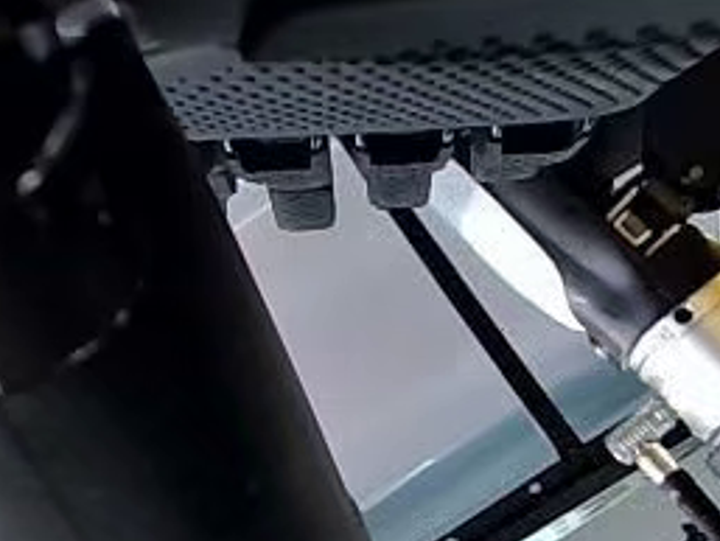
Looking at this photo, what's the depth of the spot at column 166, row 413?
2.2 inches.
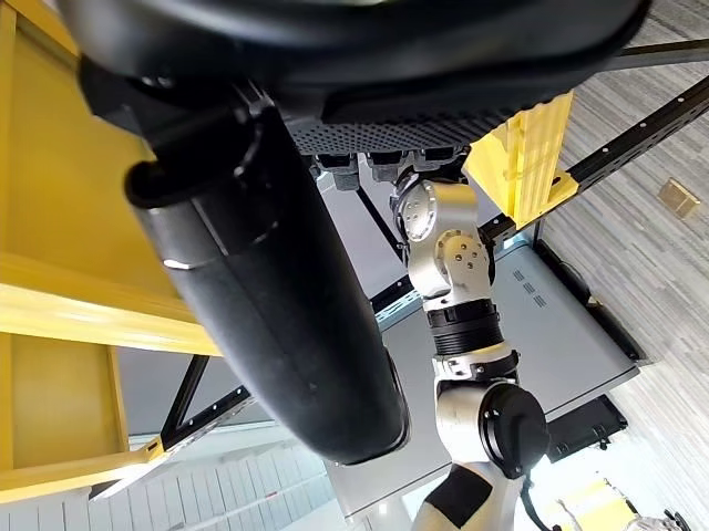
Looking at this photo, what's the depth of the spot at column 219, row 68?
1.8 inches.
